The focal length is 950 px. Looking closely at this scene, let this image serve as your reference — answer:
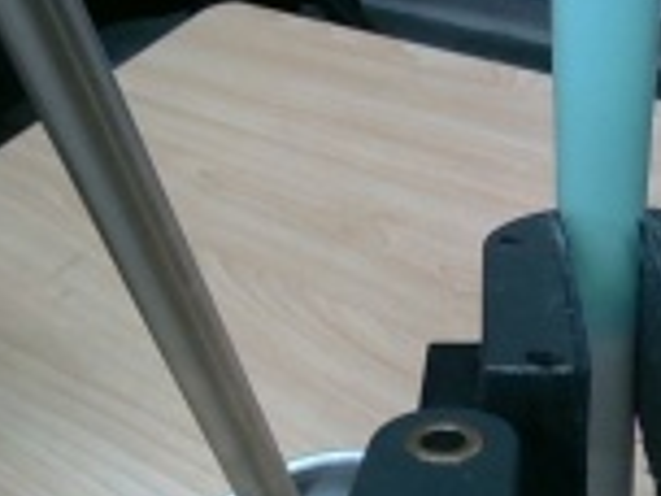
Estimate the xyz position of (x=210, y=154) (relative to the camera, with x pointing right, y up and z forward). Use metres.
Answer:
(-0.075, 0.062, 0.653)

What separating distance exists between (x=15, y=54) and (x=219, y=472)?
11.09 inches

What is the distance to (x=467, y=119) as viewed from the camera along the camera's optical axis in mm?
619

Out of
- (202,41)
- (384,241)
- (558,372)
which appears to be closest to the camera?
(558,372)

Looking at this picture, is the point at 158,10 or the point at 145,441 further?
the point at 158,10

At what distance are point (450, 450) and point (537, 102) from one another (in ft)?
1.876

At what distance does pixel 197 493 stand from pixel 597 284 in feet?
1.241

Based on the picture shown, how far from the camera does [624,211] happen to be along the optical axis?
94 mm

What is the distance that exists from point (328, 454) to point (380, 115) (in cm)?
27.9

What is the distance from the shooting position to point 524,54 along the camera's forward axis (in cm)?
167.6

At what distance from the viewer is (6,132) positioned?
187.7cm

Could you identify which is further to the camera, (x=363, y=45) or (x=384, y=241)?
(x=363, y=45)

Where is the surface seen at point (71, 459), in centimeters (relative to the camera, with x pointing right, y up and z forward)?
(-12.0, -10.1, 48.8)

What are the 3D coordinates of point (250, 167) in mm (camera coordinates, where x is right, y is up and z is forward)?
(-49, 52, 632)

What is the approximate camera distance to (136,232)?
25.0cm

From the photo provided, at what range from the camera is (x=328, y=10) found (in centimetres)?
184.7

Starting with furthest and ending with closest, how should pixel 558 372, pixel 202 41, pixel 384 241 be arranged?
pixel 202 41, pixel 384 241, pixel 558 372

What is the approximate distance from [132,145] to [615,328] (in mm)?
162

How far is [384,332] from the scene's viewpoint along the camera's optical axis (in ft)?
1.624

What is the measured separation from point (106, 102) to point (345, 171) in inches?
15.01

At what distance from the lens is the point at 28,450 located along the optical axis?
0.498 m

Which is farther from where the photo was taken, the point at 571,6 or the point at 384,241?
the point at 384,241

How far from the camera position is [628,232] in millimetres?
95
